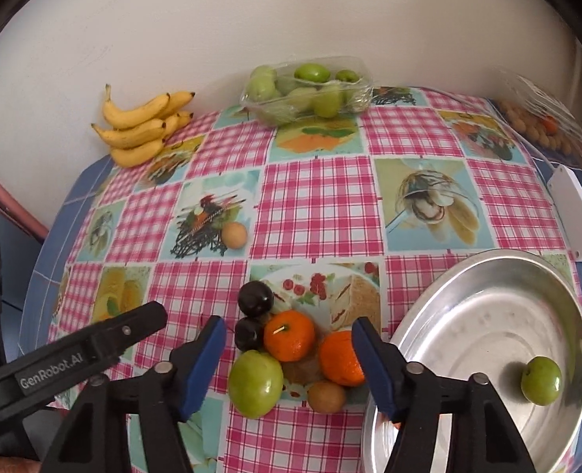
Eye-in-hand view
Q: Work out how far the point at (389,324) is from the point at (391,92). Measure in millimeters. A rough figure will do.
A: They're about 367 millimeters apart.
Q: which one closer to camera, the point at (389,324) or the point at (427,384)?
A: I'd say the point at (427,384).
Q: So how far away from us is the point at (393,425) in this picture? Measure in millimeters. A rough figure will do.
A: About 120 millimeters.
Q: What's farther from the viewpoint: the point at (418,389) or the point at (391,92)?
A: The point at (391,92), I'd say.
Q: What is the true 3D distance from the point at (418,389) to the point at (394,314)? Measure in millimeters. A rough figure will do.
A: approx 120 millimeters
